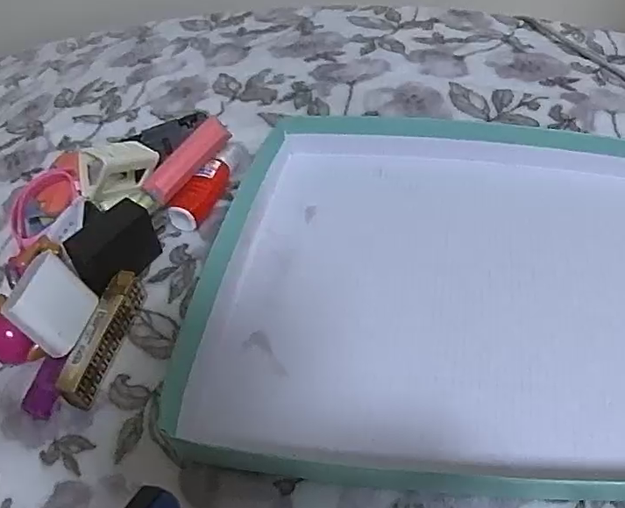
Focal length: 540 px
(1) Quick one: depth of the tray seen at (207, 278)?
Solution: about 281mm
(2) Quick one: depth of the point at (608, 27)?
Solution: about 514mm
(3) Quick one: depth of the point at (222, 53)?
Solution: about 530mm
